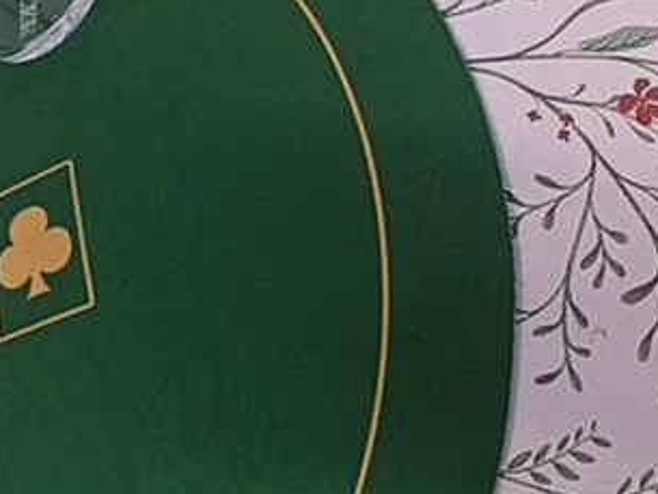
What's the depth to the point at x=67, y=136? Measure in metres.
0.251 metres

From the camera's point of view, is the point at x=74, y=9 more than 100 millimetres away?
Yes

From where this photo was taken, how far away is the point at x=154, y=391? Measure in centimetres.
21.7 centimetres

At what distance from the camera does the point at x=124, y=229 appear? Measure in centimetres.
23.4 centimetres

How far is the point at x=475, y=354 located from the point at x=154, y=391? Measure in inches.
3.8 inches

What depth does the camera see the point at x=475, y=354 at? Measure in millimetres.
196 millimetres

